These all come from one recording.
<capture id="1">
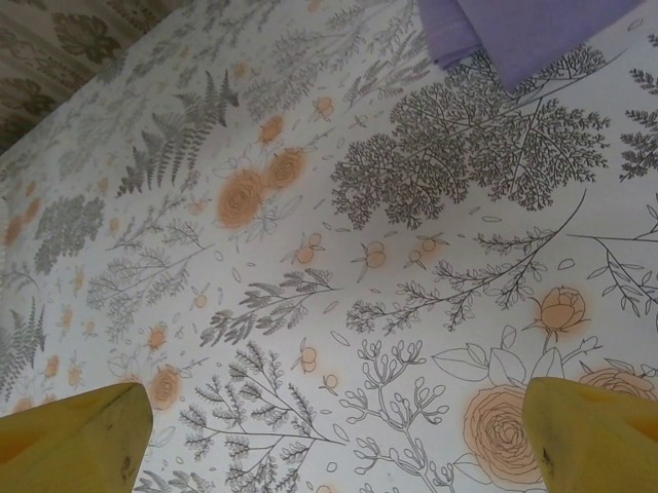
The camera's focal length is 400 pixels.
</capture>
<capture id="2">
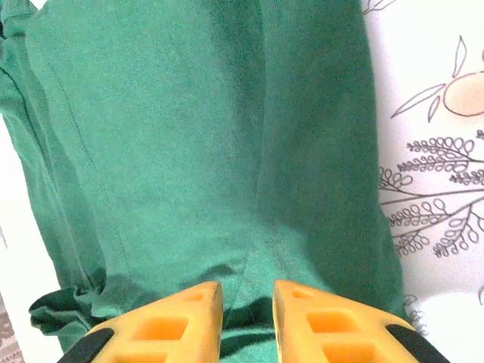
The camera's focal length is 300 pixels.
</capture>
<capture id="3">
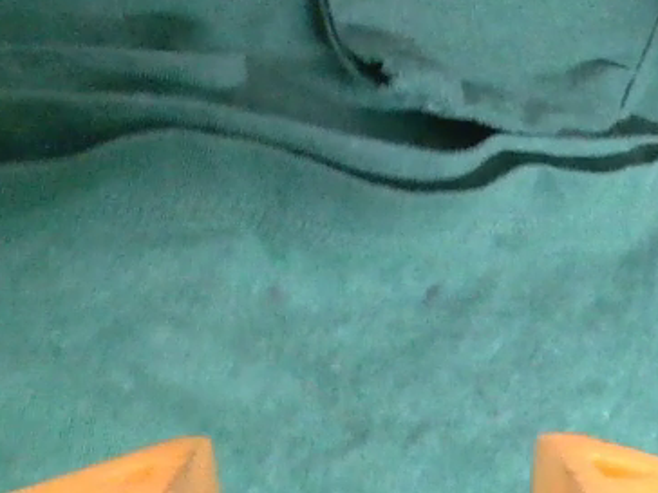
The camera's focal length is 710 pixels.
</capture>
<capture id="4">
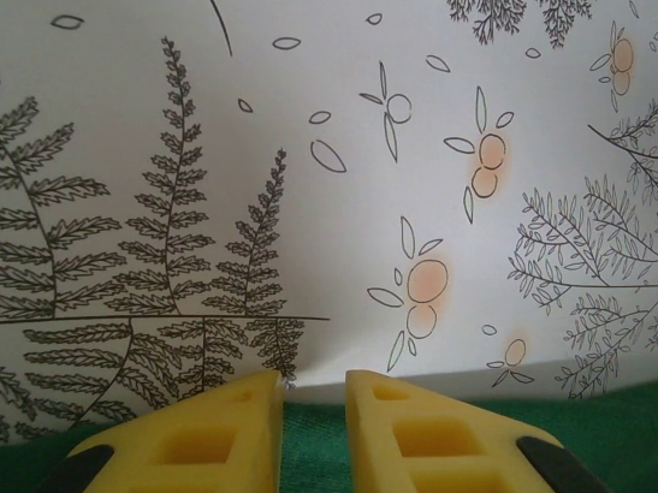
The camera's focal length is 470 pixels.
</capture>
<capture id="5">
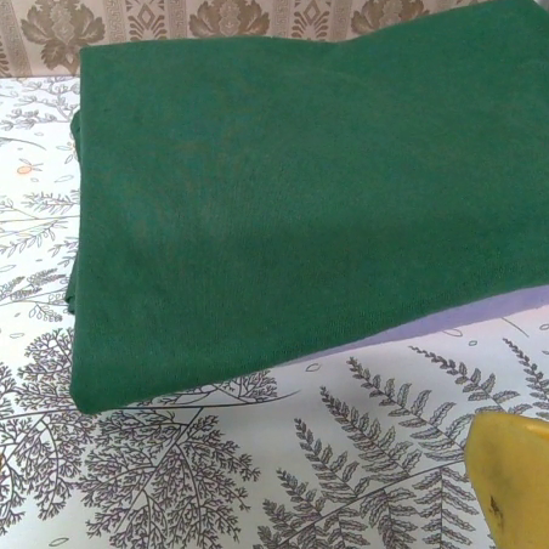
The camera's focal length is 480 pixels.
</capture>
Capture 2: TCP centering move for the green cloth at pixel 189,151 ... 0.025m left, 0.029m up
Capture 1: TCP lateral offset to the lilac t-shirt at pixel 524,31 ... 0.092m right
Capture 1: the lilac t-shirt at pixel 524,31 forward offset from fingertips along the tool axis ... 0.146m
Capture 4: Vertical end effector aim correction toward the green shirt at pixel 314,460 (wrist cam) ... Down
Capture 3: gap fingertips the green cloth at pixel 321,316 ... 0.089m
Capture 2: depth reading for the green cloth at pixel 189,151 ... 0.129m
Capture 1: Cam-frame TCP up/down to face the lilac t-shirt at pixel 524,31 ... Up
